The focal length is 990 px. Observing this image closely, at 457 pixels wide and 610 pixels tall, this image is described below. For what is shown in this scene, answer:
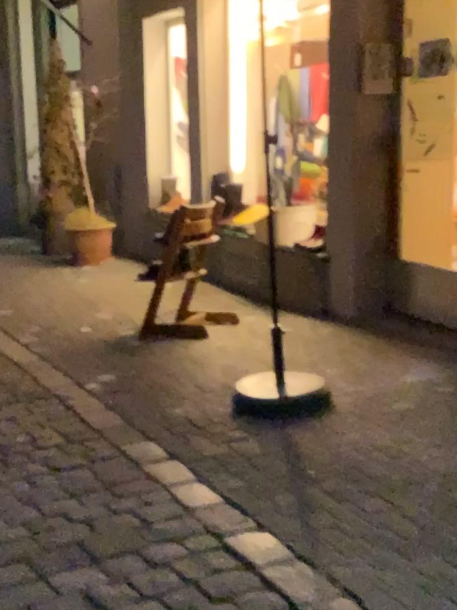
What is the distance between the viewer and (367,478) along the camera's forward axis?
11.1ft

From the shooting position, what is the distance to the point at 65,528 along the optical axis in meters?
3.10

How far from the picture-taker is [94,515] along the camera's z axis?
321 cm

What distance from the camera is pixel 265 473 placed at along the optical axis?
3.49 m

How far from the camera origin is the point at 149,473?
356cm

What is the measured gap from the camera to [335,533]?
9.80 ft

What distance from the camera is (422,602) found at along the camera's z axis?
8.39 feet
